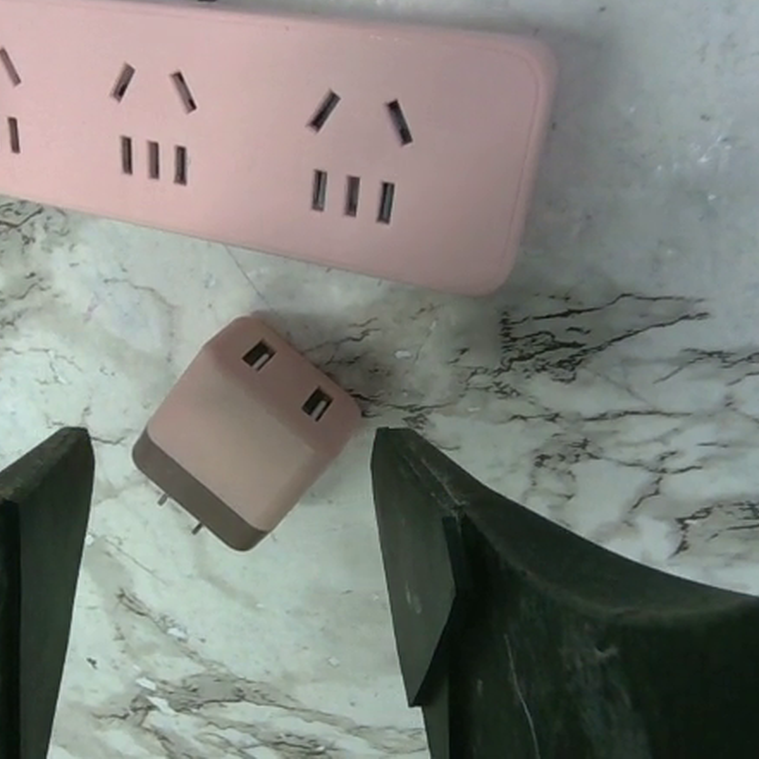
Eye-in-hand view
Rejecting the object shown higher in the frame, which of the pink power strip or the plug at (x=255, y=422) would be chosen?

The plug.

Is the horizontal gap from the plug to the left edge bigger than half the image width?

No.

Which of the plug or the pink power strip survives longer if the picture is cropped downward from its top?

The plug.

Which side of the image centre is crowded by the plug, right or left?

Left.

